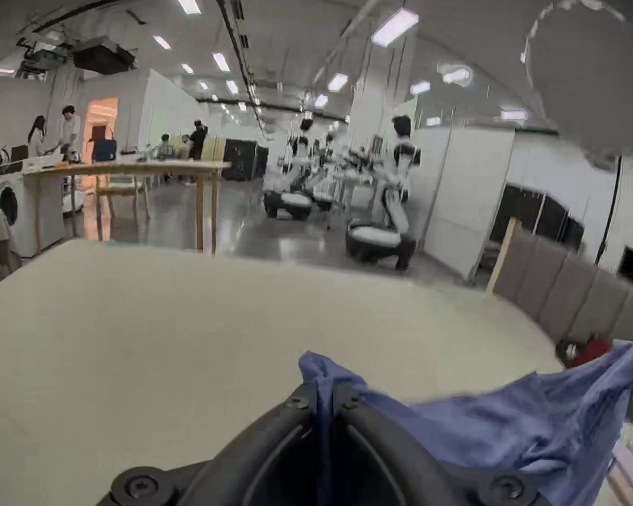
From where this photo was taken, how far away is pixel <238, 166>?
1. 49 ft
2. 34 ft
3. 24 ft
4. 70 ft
3.
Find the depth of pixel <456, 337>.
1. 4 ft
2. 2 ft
2.
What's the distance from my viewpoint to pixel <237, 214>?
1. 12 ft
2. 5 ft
1.
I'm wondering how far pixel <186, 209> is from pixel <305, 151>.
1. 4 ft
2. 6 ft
2.
